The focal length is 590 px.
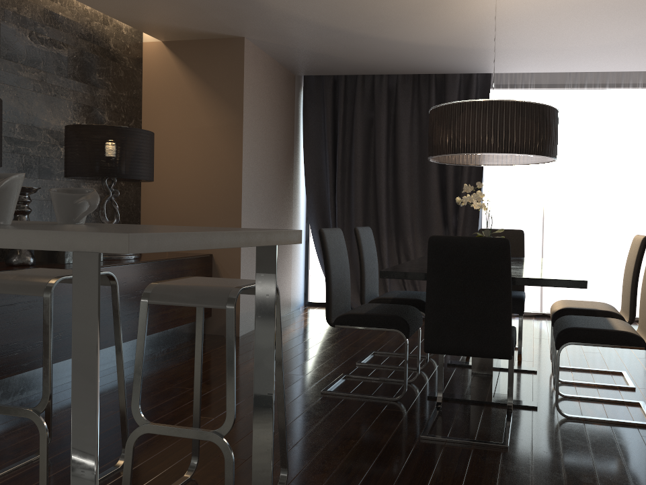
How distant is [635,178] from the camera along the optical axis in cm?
585

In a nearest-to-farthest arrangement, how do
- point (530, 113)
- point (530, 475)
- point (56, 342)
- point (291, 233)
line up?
point (291, 233)
point (530, 475)
point (530, 113)
point (56, 342)

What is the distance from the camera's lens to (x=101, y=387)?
3660 millimetres

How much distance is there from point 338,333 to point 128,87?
2745mm

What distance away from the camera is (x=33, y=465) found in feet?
8.42

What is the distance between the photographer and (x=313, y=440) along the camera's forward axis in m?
2.78

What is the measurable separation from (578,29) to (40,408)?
4207 mm

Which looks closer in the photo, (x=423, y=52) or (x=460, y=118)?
(x=460, y=118)

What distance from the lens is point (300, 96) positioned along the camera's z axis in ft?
21.2

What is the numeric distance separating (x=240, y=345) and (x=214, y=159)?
5.18 ft

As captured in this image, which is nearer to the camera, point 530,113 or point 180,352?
point 530,113

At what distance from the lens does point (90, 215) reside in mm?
4826

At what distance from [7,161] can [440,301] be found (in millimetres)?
3049

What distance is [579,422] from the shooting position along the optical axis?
9.73 ft

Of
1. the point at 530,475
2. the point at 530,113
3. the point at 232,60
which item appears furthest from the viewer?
the point at 232,60

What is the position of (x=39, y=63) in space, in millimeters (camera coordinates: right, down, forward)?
(-1941, -1236, 4311)

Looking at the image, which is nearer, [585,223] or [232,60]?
[232,60]

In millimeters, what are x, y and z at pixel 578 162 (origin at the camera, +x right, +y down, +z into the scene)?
(2706, -849, 6013)

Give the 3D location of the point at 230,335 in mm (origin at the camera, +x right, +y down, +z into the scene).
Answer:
(-291, 296, 1940)

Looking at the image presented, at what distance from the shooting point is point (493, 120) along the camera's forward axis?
3.23 m

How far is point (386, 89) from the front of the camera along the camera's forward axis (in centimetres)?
623

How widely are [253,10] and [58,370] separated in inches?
107

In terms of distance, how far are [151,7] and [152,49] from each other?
3.07ft
